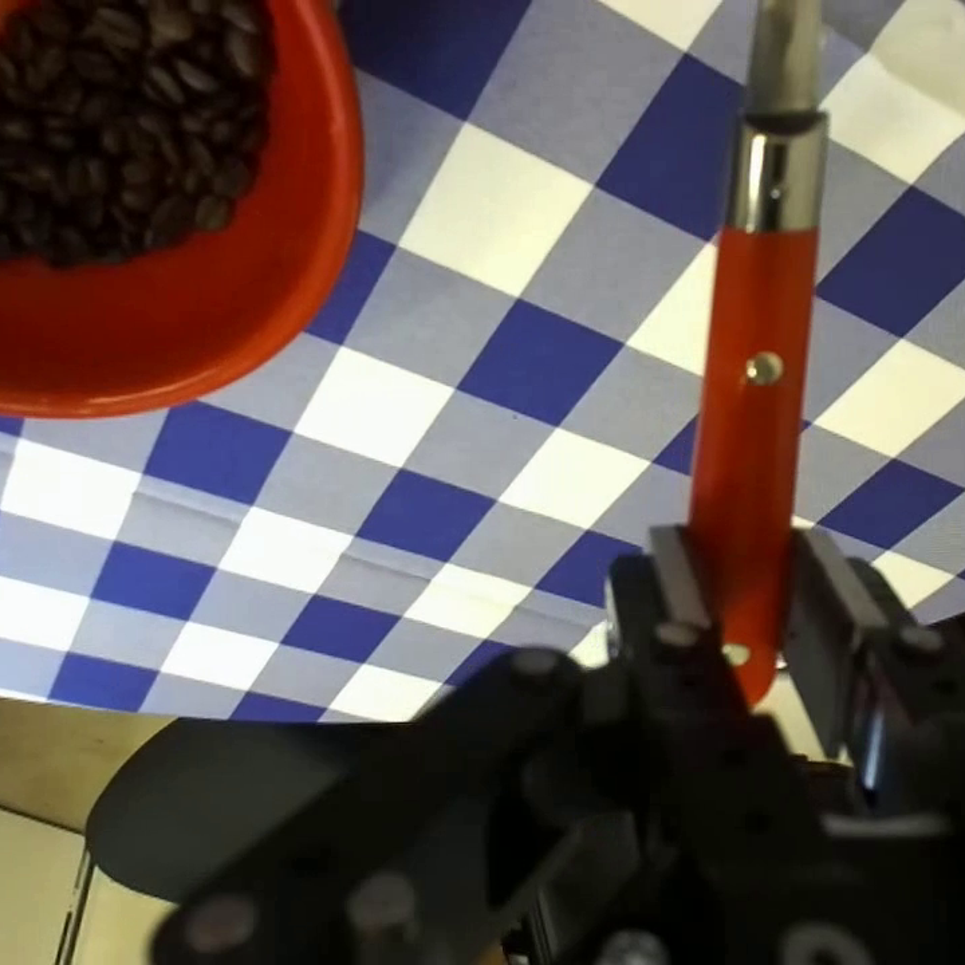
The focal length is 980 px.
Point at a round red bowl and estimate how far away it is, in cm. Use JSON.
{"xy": [16, 335], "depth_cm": 25.5}
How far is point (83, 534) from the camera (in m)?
0.377
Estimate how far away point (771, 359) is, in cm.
14.7
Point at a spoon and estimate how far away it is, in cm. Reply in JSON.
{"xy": [760, 347], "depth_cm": 14.6}
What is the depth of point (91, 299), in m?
0.261
